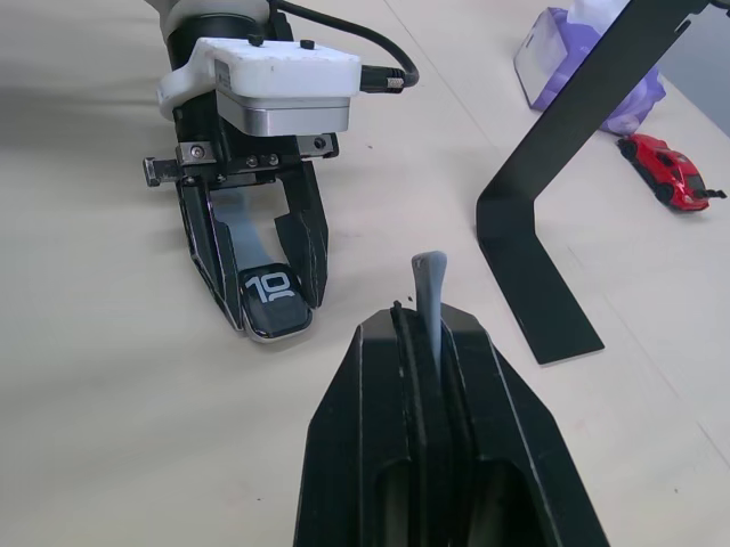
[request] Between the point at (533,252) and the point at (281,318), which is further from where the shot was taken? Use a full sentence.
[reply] Of the point at (281,318) and the point at (533,252), the one sitting further away is the point at (533,252).
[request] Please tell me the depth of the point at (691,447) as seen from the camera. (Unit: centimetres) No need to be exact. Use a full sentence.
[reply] The distance between the lens and the point at (691,447) is 29cm.
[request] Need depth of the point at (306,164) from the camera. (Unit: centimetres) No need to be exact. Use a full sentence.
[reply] The camera is separated from the point at (306,164) by 23cm.
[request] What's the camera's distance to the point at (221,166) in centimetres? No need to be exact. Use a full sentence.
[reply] Looking through the camera, the point at (221,166) is about 21cm away.
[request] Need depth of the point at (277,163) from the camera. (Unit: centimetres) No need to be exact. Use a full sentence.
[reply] The point at (277,163) appears at a camera distance of 22cm.
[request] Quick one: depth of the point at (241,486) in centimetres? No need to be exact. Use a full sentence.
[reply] From the lens, the point at (241,486) is about 19cm away.
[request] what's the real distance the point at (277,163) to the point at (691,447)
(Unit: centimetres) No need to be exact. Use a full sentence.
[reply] As the crow flies, the point at (277,163) to the point at (691,447) is 32cm.
